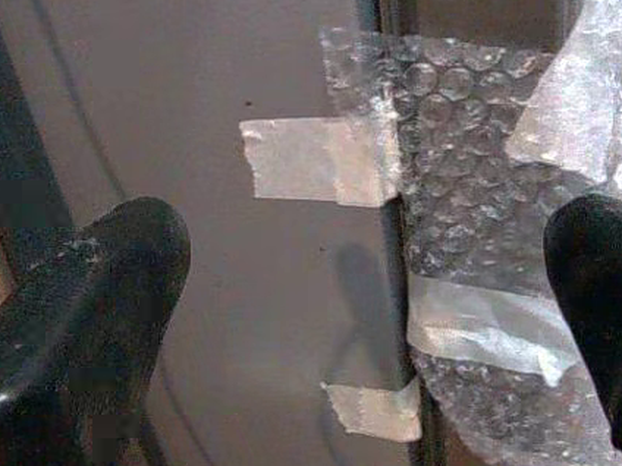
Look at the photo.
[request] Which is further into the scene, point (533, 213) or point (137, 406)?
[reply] point (533, 213)
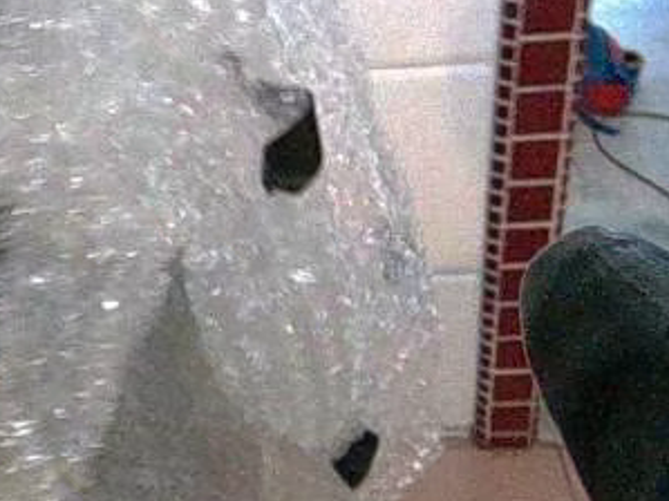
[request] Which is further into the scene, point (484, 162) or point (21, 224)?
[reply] point (484, 162)
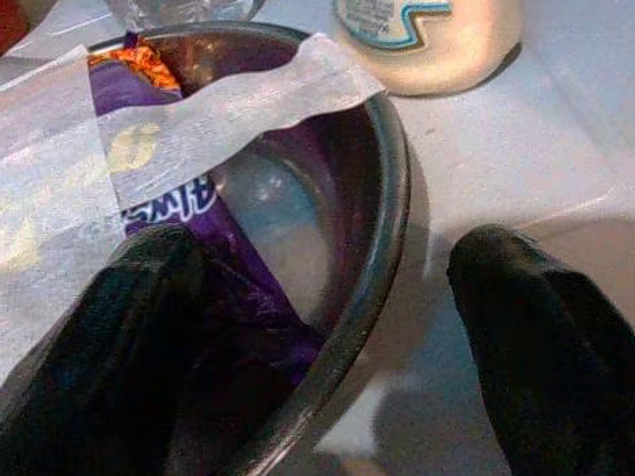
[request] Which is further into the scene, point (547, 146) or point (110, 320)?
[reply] point (547, 146)
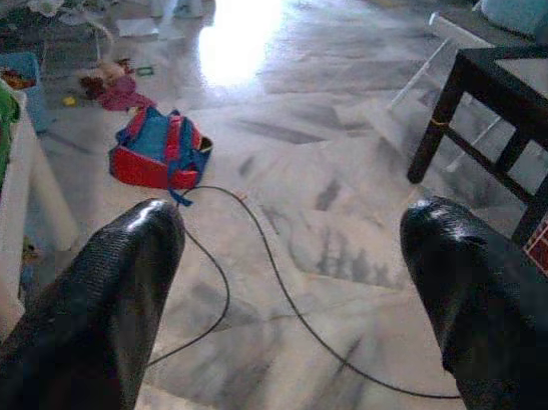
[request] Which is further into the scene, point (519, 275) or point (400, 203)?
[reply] point (400, 203)
